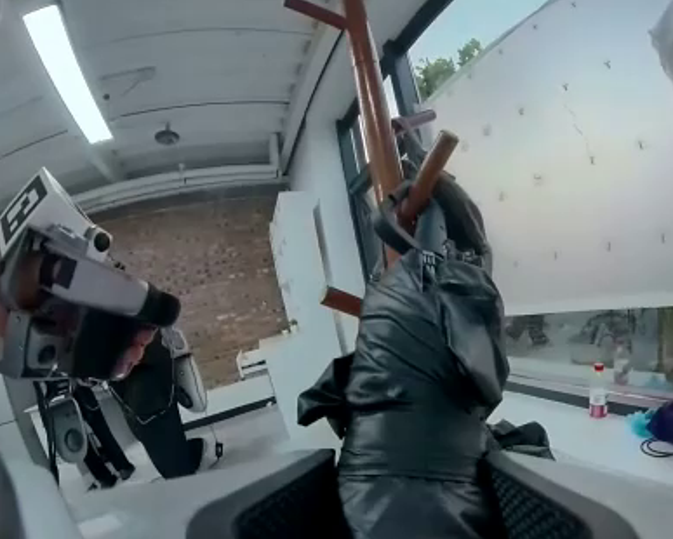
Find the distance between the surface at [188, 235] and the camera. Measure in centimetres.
299.6 centimetres
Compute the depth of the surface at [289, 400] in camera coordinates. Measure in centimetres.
191.7 centimetres
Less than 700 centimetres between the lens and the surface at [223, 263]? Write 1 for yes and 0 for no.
1
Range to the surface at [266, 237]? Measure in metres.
3.209 metres
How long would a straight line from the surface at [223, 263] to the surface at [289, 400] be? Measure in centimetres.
178.4 centimetres
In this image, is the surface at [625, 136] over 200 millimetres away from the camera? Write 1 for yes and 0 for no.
1
